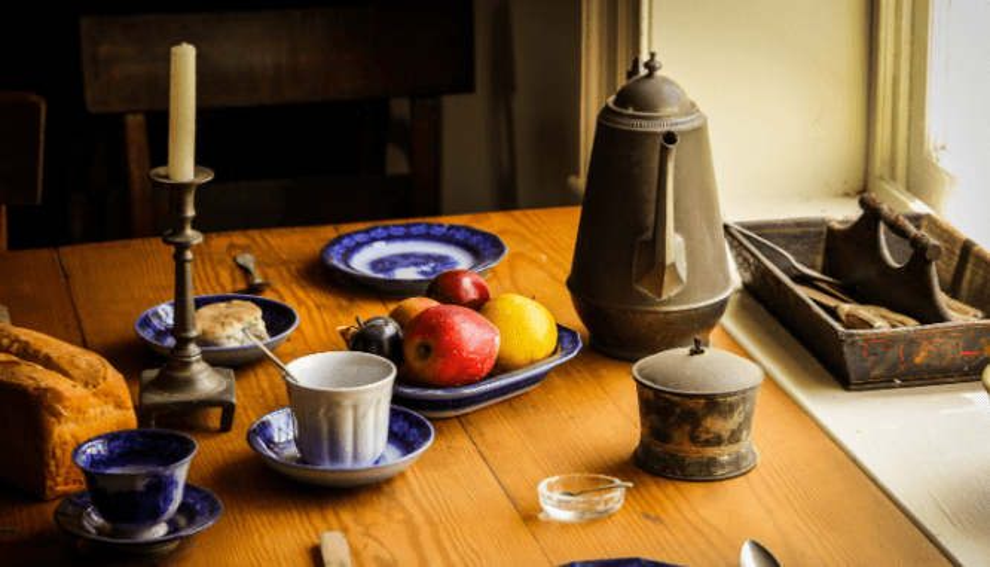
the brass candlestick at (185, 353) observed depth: 1.38 meters.
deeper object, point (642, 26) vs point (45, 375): Point (642, 26).
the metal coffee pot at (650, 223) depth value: 1.42 meters.
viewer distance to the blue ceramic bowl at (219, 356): 1.45 meters.
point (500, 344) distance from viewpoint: 1.41 meters.
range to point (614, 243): 1.43 meters.
